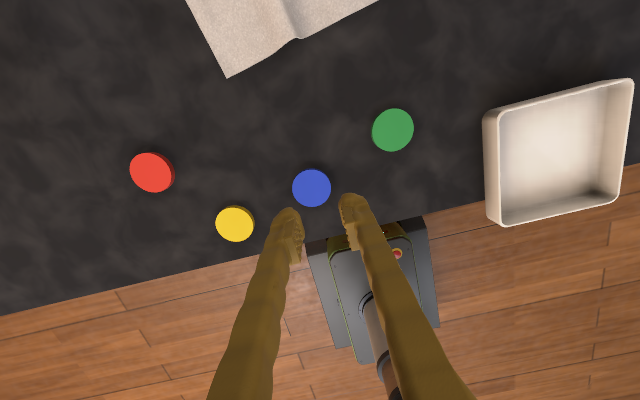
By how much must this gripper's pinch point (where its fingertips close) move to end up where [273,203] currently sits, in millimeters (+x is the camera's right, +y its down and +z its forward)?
(-56, -9, 127)

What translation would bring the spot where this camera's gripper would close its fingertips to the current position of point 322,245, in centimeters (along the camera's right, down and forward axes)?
(1.0, 17.7, 88.3)

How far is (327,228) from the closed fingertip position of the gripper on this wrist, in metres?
0.141

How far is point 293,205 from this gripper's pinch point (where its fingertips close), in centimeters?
13.2

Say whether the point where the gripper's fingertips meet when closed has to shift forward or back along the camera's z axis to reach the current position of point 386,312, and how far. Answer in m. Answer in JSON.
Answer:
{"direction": "back", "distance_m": 0.098}

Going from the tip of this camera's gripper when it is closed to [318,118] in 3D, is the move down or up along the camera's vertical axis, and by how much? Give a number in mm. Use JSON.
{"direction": "up", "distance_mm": 100}

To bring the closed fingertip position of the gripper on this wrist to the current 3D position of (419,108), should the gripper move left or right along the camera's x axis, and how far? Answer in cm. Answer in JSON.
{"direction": "right", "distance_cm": 10.5}

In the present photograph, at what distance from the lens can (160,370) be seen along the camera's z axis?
143.7 centimetres

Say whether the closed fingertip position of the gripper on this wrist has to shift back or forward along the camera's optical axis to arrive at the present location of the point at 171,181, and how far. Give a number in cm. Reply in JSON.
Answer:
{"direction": "forward", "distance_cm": 11.0}

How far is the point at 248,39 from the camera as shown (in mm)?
244

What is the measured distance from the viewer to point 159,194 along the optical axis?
29.3 centimetres

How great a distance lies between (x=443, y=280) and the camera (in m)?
1.278

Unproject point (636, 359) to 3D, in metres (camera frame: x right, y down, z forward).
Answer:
(1.865, 0.940, 1.488)

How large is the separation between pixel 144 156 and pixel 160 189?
1.50 inches

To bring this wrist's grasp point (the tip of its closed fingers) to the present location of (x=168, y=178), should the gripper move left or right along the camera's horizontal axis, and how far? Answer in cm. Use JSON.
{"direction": "left", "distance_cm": 16.8}

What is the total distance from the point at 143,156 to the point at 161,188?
38mm

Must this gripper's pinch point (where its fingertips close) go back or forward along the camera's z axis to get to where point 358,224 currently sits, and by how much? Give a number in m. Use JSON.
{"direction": "back", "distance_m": 0.039}

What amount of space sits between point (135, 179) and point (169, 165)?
1.63 inches

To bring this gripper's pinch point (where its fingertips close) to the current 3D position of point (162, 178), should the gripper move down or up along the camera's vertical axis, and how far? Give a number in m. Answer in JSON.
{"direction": "up", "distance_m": 0.037}

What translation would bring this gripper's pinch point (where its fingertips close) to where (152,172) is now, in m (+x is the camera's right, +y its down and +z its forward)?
(-0.184, -0.043, 0.104)
